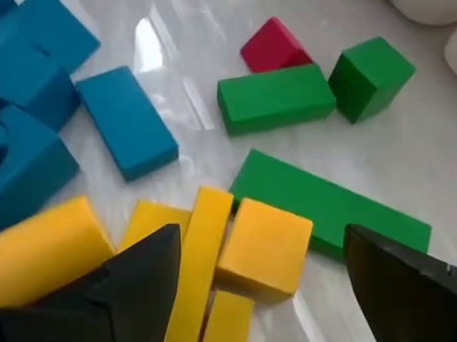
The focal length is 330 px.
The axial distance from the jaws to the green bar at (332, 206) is 0.04 m.
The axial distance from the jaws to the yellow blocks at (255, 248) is 0.01 m.
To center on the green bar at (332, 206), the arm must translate right.
